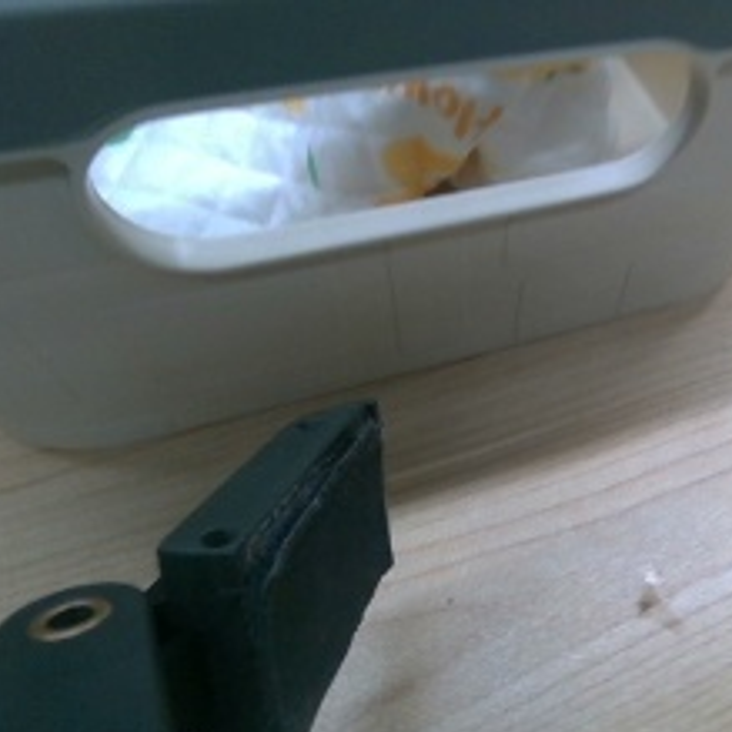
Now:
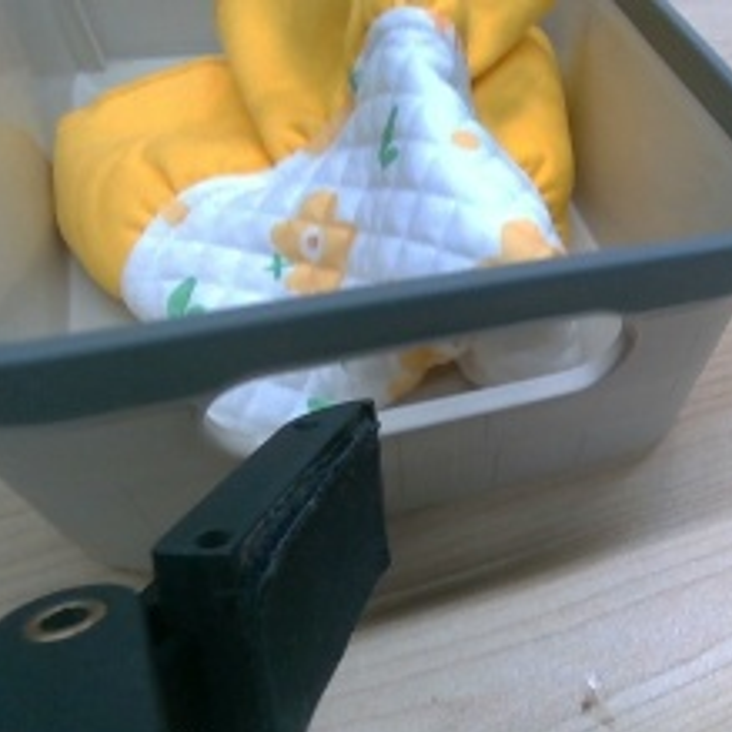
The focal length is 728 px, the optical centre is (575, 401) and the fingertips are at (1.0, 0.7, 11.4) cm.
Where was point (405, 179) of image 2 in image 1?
out of view
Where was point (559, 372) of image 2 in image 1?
[603, 163]
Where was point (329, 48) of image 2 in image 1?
out of view
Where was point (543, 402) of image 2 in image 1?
[582, 203]
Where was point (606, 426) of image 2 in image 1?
[659, 255]
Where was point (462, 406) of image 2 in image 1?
[473, 205]
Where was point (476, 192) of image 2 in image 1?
out of view
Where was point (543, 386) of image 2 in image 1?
[581, 181]
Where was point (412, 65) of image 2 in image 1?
out of view
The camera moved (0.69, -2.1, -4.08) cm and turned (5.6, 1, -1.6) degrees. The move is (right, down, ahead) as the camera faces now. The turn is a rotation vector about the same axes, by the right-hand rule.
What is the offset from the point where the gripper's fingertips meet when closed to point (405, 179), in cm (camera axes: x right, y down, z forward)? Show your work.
Same point in image 1: out of view, so can't triangulate
Estimated depth ≈ 16.8 cm
Right of the camera = (x - centre x) · depth / focal length = (405 - 575) · 16.8 / 728 = -3.9 cm
Down from the camera = (y - centre y) · depth / focal length = (179 - 401) · 16.8 / 728 = -5.1 cm
From the fingertips = (right, down, depth) - fingertips = (-3.9, -5.1, 16.8) - (1.0, 0.7, 11.4) = (-4.9, -5.8, 5.4) cm
Between the fingers? no
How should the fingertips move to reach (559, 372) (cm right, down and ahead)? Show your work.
Same point in image 1: (603, 163)
Lens distortion: small
Corrected for the turn = (603, 163) rotated by (-5.6, -1, 1.6) degrees = (595, 240)
Parallax in y = 240 - 372 = -132 px
Pixels from centre = 240 - 401 = -161 px
Depth = (focal length · move down - pixels from centre · move ahead) / parallax = (728 · (-2.1) - (-161) · (-4.08)) / (-132) = (-1528.8 - 656.88) / (-132) = -2185.68 / (-132) = 16.6 cm
Right of the camera = (x - centre x) · depth / focal length = (559 - 575) · 16.6 / 728 = -0.4 cm
Down from the camera = (y - centre y) · depth / focal length = (372 - 401) · 16.6 / 728 = -0.7 cm
From the fingertips = (right, down, depth) - fingertips = (-0.4, -0.7, 16.6) - (1.0, 0.7, 11.4) = (-1.4, -1.4, 5.2) cm
Between the fingers? no
